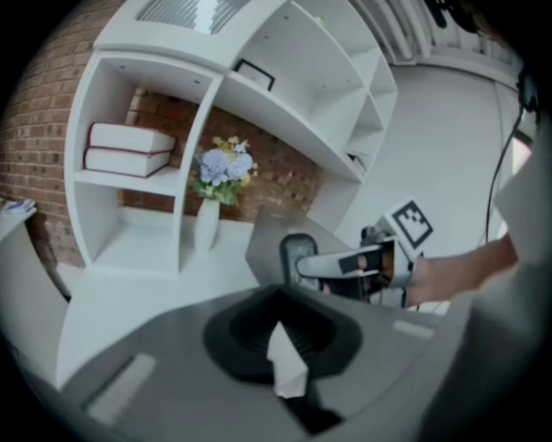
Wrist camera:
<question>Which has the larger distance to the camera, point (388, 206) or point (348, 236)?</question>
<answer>Point (348, 236), by depth.</answer>
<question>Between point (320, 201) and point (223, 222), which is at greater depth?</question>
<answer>Point (320, 201) lies farther out.</answer>
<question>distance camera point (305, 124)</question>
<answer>Roughly 288 mm from the viewpoint.</answer>
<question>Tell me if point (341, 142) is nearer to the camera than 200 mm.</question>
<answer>nope</answer>
